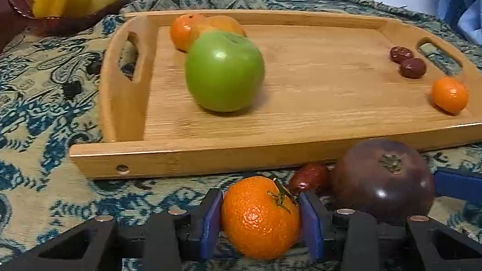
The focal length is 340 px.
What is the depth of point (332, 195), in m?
0.199
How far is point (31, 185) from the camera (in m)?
0.190
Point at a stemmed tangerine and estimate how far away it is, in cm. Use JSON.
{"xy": [261, 217], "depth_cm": 13.0}
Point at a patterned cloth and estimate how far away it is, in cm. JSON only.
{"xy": [16, 120], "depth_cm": 24.2}
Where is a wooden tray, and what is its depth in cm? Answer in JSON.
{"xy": [310, 142], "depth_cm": 21.3}
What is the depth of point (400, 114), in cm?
28.4
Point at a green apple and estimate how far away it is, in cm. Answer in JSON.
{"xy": [225, 71], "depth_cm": 23.0}
